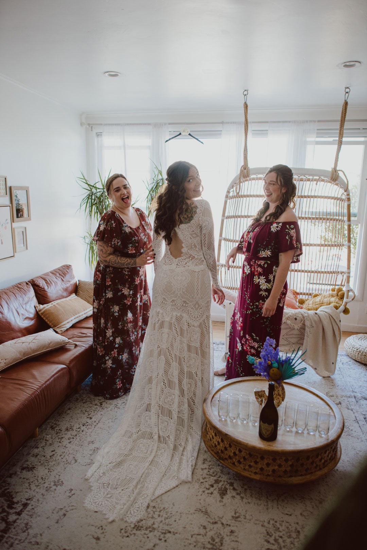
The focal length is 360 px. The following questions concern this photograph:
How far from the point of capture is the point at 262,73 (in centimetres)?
283

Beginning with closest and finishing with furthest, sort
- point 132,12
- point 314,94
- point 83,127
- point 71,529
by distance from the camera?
1. point 71,529
2. point 132,12
3. point 314,94
4. point 83,127

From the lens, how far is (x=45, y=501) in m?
1.78

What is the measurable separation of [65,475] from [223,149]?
11.5ft

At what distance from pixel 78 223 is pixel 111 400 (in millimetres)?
2398

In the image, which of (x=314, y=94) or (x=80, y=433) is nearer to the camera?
(x=80, y=433)

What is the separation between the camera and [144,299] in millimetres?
2902

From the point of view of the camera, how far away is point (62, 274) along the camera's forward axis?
3.54 meters

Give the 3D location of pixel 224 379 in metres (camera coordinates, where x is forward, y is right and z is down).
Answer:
(2.97, 0.33, 0.86)

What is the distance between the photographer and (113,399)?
8.89ft

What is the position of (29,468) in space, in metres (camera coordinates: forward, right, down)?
(2.01, -0.85, 1.07)

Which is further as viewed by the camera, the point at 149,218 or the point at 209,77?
the point at 149,218

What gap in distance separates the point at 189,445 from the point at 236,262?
6.05 ft

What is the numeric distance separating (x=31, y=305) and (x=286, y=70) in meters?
2.70

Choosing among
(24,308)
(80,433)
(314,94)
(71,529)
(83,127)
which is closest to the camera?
(71,529)

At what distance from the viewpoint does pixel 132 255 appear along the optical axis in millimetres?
2645

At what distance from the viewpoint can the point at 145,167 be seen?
434 centimetres

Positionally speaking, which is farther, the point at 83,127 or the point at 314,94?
the point at 83,127

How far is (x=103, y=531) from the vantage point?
1.62 m

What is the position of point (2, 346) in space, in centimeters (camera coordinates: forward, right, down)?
(238, -118, 47)

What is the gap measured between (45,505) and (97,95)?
11.0 ft

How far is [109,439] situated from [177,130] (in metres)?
3.43

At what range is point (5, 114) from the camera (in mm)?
2992
